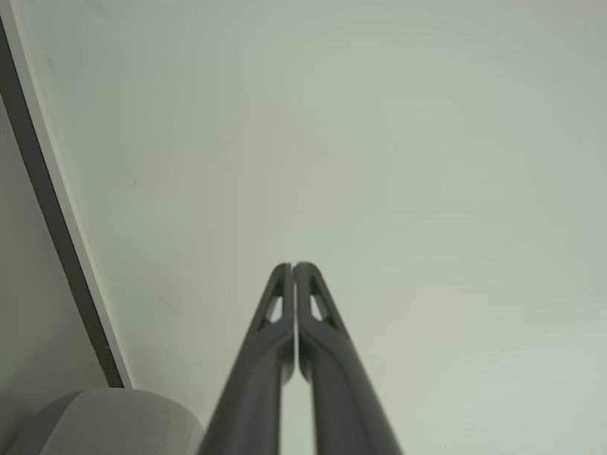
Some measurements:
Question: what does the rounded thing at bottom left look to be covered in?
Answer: Grey fabric, by the look of it

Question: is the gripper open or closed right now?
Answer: It's closed or very nearly so, with the two fingertips together.

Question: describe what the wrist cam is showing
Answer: A gripper points at a large, plain pale surface with a dark strip along the left and a rounded grey object at the bottom left.

Question: how far away is the spot at pixel (107, 438) from the camera in this shot
(Unit: centimetres) A rough figure will do.
Answer: 55 cm

